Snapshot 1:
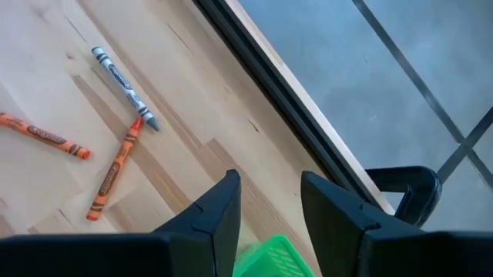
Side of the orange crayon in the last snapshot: left.
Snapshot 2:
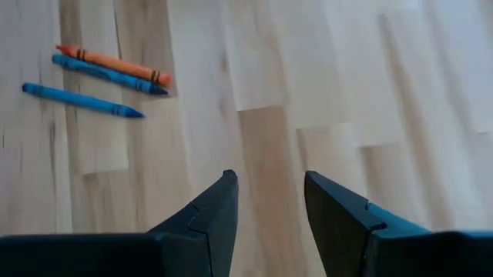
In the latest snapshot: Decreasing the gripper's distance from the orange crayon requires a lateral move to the left.
